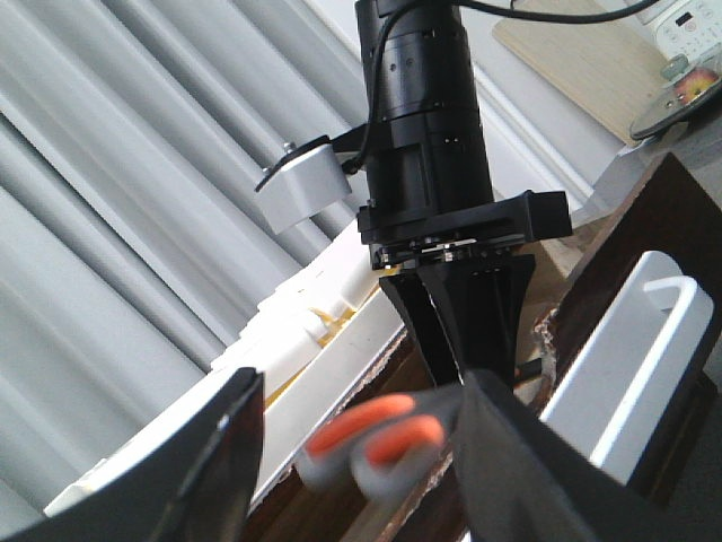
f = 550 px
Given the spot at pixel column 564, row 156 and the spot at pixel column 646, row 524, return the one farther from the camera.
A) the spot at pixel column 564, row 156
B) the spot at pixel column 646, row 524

A) the spot at pixel column 564, row 156

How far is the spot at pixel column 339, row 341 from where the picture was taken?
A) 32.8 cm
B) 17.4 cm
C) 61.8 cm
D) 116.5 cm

A) 32.8 cm

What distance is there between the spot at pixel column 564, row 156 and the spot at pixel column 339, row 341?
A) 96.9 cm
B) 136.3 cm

A) 96.9 cm

